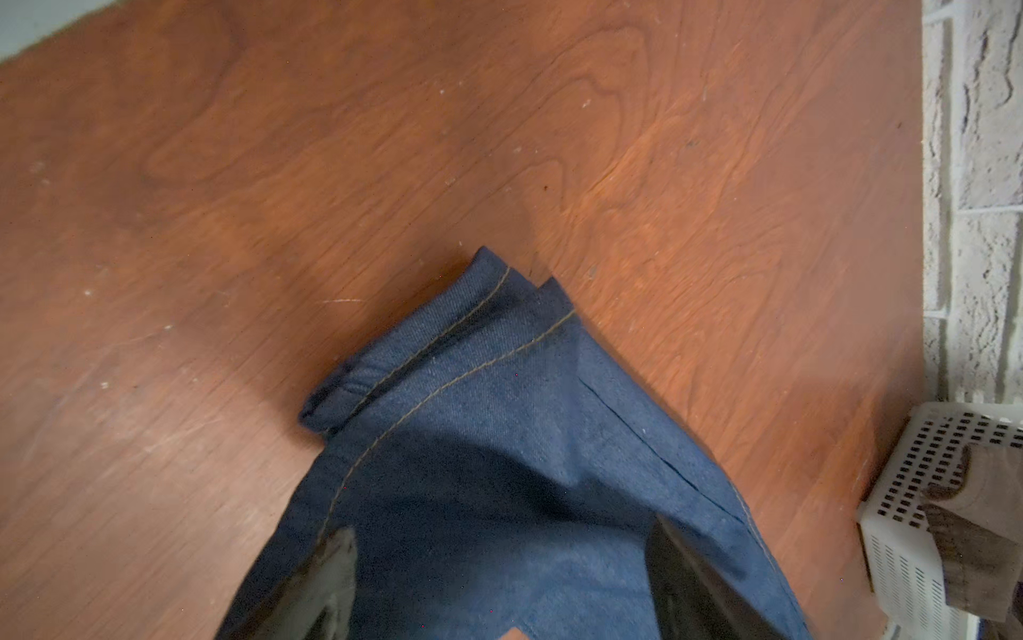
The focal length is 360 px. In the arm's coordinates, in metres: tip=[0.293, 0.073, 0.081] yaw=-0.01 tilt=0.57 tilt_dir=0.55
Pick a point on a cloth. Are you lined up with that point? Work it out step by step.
Cloth: pixel (498, 468)
Going straight down, the gripper lands at: (430, 440)
Offset right in the image ≈ 0.031 m
Offset up in the image ≈ -0.020 m
Image right, in the arm's axes = (cos(yaw), sin(yaw)) = (cos(-0.01), sin(-0.01)) = (1.000, -0.010)
Image up, in the arm's axes = (-sin(yaw), cos(yaw)) = (0.010, 1.000)
Move = offset right * image right + offset up * image up = 0.031 * (1.000, -0.010) + (-0.020) * (0.010, 1.000) = (0.031, -0.020) m
New position = tip + move = (0.293, 0.073) + (0.031, -0.020) = (0.324, 0.053) m
Length of the move = sqrt(0.031^2 + (-0.020)^2) = 0.037 m
Lined up (within 0.02 m)? 0.037 >= 0.02, so no
